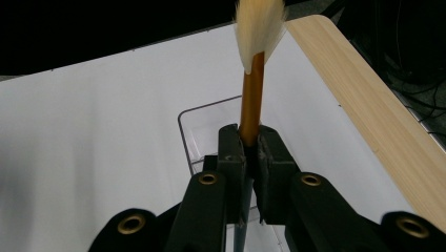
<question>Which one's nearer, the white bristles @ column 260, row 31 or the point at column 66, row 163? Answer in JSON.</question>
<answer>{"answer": "white bristles @ column 260, row 31"}</answer>
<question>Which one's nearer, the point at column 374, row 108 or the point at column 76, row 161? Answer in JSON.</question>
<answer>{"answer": "point at column 76, row 161"}</answer>
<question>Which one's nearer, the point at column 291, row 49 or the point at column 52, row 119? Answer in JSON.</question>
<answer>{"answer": "point at column 52, row 119"}</answer>
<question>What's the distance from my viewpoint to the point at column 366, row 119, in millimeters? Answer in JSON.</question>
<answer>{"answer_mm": 325}</answer>
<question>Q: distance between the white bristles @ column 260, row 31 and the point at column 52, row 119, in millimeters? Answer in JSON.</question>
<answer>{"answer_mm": 333}</answer>
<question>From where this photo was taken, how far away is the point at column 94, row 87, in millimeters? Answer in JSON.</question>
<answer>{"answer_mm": 331}</answer>
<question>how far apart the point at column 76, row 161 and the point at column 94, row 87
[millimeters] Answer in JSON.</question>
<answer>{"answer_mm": 112}</answer>
